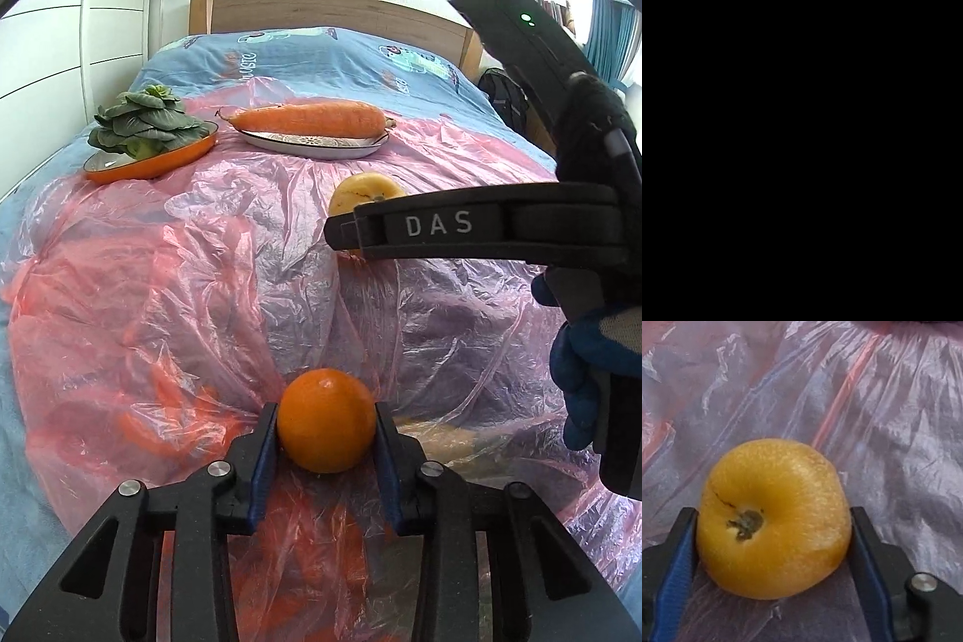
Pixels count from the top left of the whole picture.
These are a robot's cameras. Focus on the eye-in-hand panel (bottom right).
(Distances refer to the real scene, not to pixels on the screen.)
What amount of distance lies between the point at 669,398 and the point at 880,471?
111 millimetres

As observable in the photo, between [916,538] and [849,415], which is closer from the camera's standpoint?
[916,538]

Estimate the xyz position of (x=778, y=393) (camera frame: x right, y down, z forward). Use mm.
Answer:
(-11, -42, 166)

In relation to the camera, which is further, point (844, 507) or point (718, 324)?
point (718, 324)

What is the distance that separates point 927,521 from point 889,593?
5.8 cm

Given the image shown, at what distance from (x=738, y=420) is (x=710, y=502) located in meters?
0.07

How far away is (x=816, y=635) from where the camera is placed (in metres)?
0.12

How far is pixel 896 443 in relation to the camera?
0.485 ft

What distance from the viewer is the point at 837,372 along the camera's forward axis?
0.17m

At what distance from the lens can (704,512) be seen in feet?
0.35

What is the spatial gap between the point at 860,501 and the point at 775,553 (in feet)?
0.17

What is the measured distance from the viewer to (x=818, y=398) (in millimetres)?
163

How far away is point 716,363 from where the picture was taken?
178 mm

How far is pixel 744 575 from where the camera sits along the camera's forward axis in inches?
3.92

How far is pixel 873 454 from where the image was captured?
0.15m

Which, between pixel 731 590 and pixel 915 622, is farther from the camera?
pixel 731 590

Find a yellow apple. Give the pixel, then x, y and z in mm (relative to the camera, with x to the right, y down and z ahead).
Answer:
(775, 534), at (-7, 15, 97)

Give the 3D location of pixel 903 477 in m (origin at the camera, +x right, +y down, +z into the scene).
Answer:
(0.041, -0.001, 0.140)
